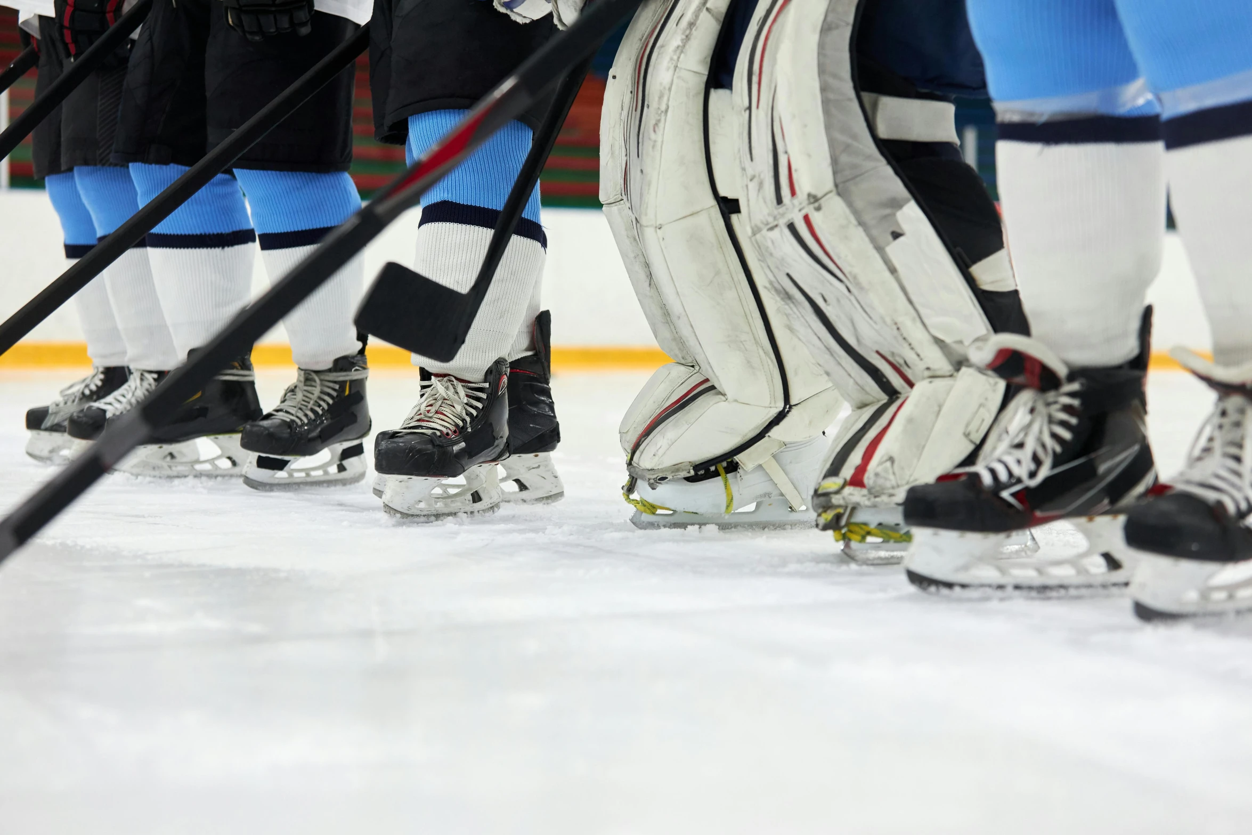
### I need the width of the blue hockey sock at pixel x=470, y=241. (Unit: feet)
I'd estimate 0.6 ft.

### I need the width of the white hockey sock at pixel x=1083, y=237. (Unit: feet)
I'd estimate 0.5 ft.

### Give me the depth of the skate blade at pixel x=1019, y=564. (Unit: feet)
Approximately 6.0 ft.

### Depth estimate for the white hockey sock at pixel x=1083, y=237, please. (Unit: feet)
5.9 ft, roughly.

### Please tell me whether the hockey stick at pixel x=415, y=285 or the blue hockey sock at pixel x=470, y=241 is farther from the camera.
The blue hockey sock is further.

